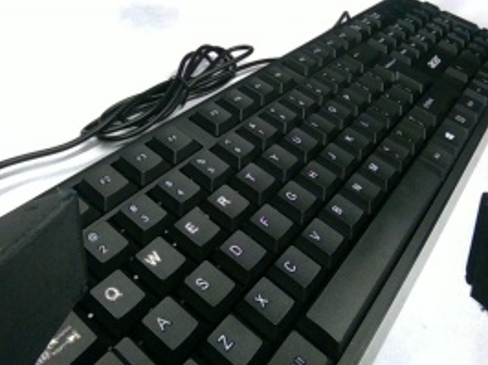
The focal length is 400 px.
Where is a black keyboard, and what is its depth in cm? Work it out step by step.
Position in the image: (261, 211)
Opposite edges: (129, 143), (397, 291)
Size in pixels = √((397 − 129)² + (291 − 143)²) = 306 px
True size ≈ 12.9 cm
Depth = focal length × true size ÷ size in pixels = 400 × 12.9 ÷ 306 = 16.9 cm
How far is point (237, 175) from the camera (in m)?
0.17
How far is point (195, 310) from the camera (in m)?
0.14
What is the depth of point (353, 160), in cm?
19.6
